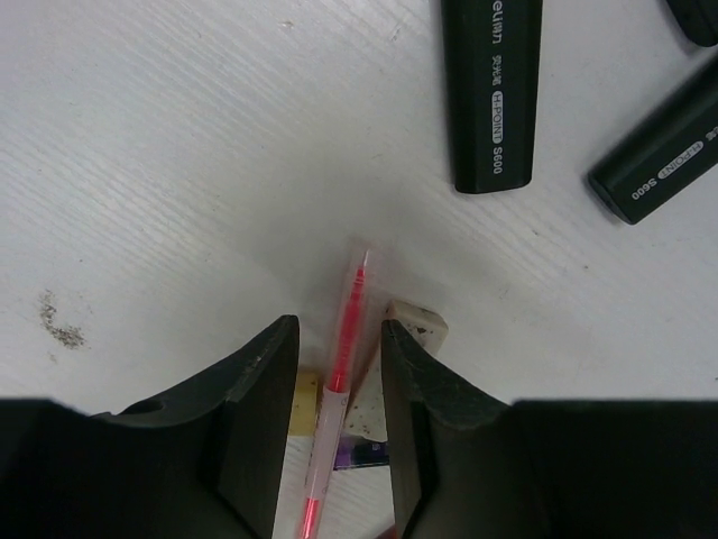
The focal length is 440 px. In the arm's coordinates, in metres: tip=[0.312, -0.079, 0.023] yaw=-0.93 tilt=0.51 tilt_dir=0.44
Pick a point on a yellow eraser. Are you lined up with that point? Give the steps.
Yellow eraser: pixel (303, 421)
Spot straight below the gripper: (336, 314)
Gap right in the picture ≈ -0.014 m
Gap up in the picture ≈ -0.038 m
Picture right, in the arm's axes = (cos(yaw), sin(yaw)) = (cos(-0.93), sin(-0.93)) = (0.598, -0.802)
Picture up, in the arm's axes = (-sin(yaw), cos(yaw)) = (0.802, 0.598)
Move = gap right · picture right + gap up · picture up = -0.014 · (0.598, -0.802) + (-0.038) · (0.802, 0.598) = (-0.039, -0.011) m
Target = tip + move = (0.312, -0.079) + (-0.039, -0.011) = (0.273, -0.090) m
Distance to move = √((-0.039)² + (-0.011)²) = 0.041 m
Lined up (within 0.02 m)? 0.041 ≥ 0.02, so no
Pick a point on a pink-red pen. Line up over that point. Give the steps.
Pink-red pen: pixel (338, 386)
Spot straight below the gripper: (336, 314)
Gap right in the picture ≈ -0.001 m
Gap up in the picture ≈ -0.024 m
Picture right, in the arm's axes = (cos(yaw), sin(yaw)) = (cos(-0.93), sin(-0.93)) = (0.598, -0.802)
Picture up, in the arm's axes = (-sin(yaw), cos(yaw)) = (0.802, 0.598)
Move = gap right · picture right + gap up · picture up = -0.001 · (0.598, -0.802) + (-0.024) · (0.802, 0.598) = (-0.020, -0.014) m
Target = tip + move = (0.312, -0.079) + (-0.020, -0.014) = (0.292, -0.093) m
Distance to move = √((-0.020)² + (-0.014)²) = 0.024 m
Lined up already (within 0.02 m)? 0.024 ≥ 0.02, so no
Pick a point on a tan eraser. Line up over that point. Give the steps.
Tan eraser: pixel (365, 421)
Spot straight below the gripper: (336, 314)
Gap right in the picture ≈ 0.010 m
Gap up in the picture ≈ -0.042 m
Picture right, in the arm's axes = (cos(yaw), sin(yaw)) = (cos(-0.93), sin(-0.93)) = (0.598, -0.802)
Picture up, in the arm's axes = (-sin(yaw), cos(yaw)) = (0.802, 0.598)
Move = gap right · picture right + gap up · picture up = 0.010 · (0.598, -0.802) + (-0.042) · (0.802, 0.598) = (-0.028, -0.033) m
Target = tip + move = (0.312, -0.079) + (-0.028, -0.033) = (0.284, -0.112) m
Distance to move = √((-0.028)² + (-0.033)²) = 0.043 m
Lined up already (within 0.02 m)? 0.043 ≥ 0.02, so no
